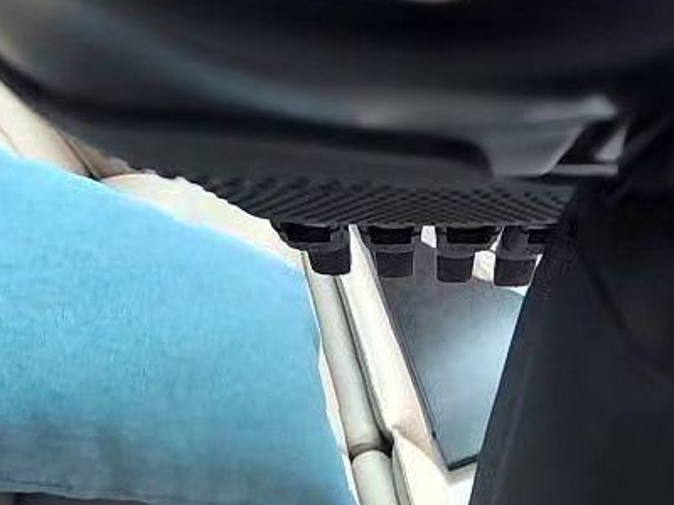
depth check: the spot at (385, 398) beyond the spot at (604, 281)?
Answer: Yes.
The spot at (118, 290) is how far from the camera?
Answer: 446mm.
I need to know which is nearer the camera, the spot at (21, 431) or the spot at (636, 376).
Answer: The spot at (636, 376).
